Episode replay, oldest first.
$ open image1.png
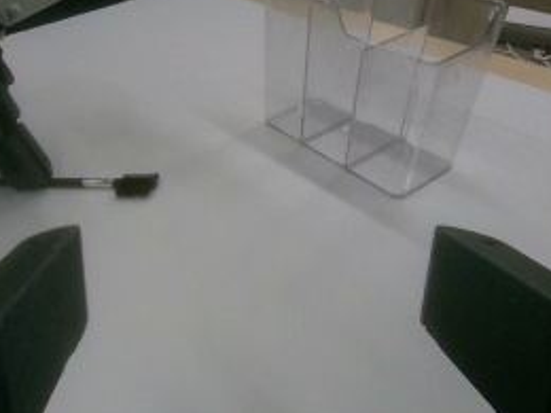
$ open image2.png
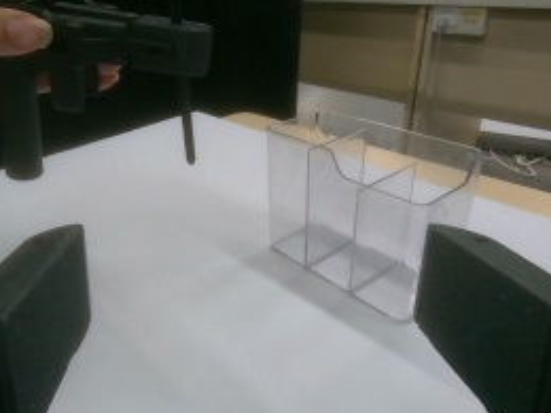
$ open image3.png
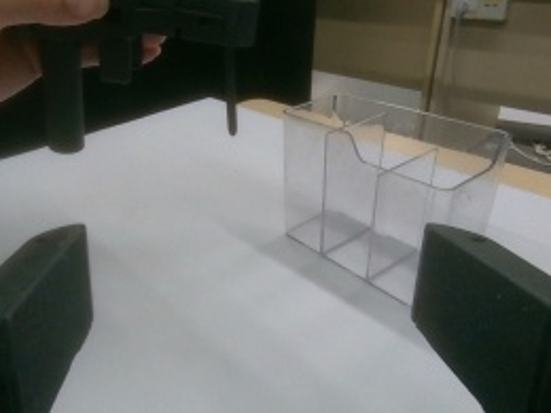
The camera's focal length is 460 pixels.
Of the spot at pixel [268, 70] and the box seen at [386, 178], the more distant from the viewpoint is the spot at pixel [268, 70].
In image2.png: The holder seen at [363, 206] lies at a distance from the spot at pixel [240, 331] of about 111 millimetres.
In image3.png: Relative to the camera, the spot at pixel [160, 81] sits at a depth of 1191 millimetres.
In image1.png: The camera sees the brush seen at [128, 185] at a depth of 293 millimetres.
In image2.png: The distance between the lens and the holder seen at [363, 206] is 294 millimetres.
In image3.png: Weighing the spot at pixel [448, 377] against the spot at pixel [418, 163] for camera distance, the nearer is the spot at pixel [448, 377].
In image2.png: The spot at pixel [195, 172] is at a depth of 509 millimetres.
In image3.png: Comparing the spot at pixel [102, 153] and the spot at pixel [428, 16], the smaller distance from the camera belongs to the spot at pixel [102, 153].
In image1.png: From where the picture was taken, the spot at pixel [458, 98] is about 277 millimetres away.
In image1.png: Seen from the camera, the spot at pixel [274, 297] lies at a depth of 235 millimetres.
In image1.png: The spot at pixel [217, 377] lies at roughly 199 millimetres from the camera.
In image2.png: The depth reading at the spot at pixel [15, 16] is 213 millimetres.
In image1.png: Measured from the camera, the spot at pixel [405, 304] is 237 millimetres away.
